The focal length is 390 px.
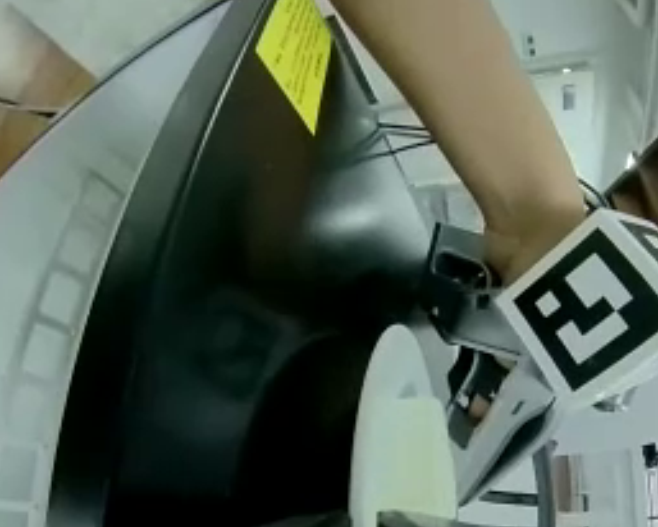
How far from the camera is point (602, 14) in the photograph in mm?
2557

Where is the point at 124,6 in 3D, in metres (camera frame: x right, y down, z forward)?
(-1.068, -1.355, 1.762)

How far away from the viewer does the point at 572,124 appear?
11.229ft

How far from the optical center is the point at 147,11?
1.898 meters

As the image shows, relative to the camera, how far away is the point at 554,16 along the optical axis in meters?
2.745

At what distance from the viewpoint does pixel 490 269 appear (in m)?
0.238

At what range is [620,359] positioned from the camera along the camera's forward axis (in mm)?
123

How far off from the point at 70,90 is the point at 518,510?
1508 mm

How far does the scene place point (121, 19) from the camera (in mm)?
1752

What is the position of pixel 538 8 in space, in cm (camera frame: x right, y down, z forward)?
(169.9, -220.6, 274.9)

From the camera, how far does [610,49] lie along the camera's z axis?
9.011 feet

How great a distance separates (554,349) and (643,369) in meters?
0.039

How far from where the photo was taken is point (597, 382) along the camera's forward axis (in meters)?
0.127

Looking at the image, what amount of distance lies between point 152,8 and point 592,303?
254.9 centimetres

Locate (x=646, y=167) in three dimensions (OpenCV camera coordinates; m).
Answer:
(2.020, -0.686, 2.036)
